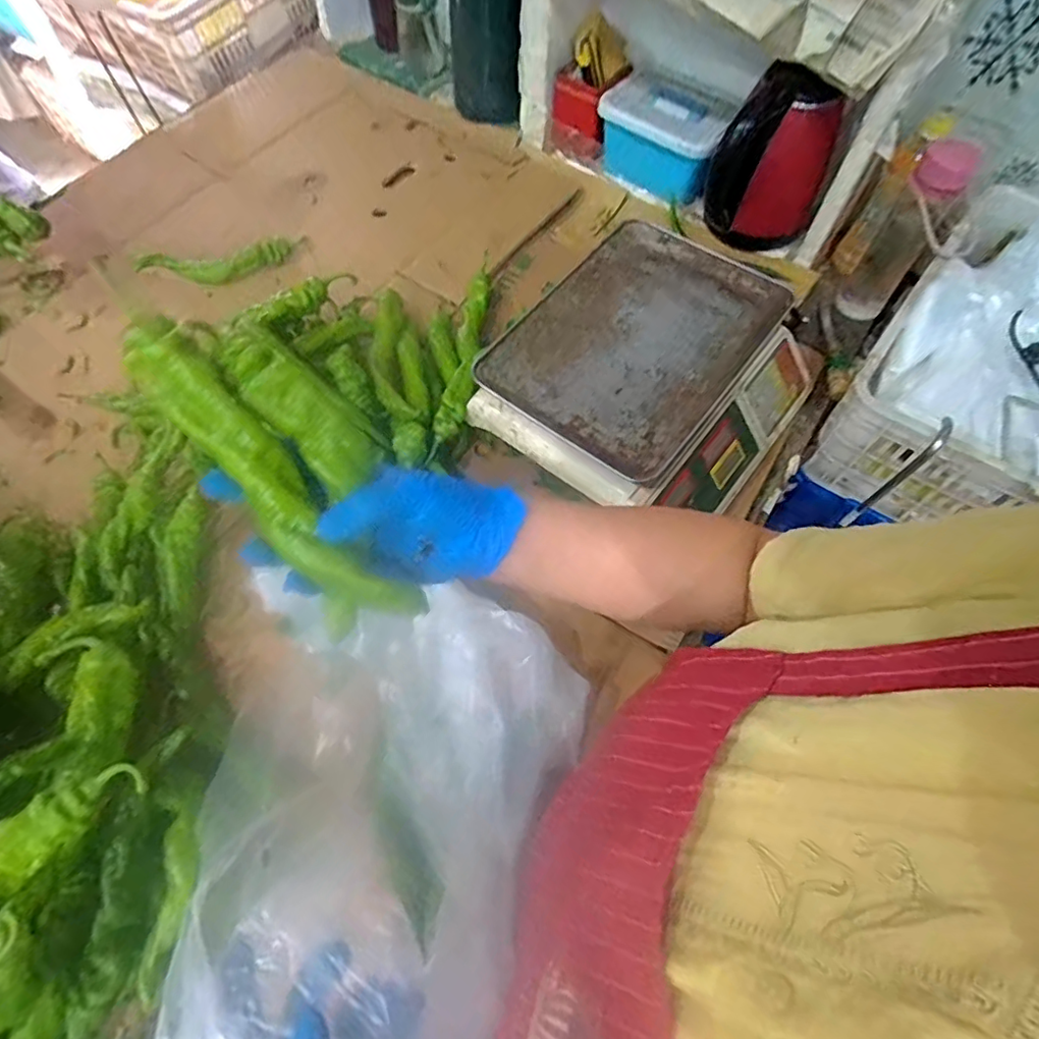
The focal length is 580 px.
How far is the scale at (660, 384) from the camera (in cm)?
68.3
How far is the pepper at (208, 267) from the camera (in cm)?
83.7
